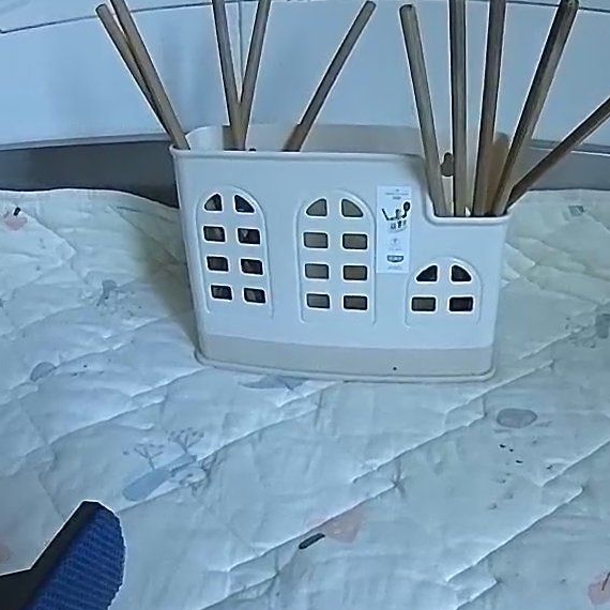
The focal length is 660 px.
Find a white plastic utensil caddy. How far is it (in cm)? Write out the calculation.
Location: (321, 261)
Opposite edges: (186, 252), (503, 252)
Span in the image = 503 − 186 = 317 px
Actual span ≈ 18.8 cm
Distance from the camera = focal length × actual span ÷ span in the image = 660 × 18.8 ÷ 317 = 39.1 cm
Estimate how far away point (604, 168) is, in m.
0.476
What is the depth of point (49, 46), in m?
0.489
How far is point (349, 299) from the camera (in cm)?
38.5
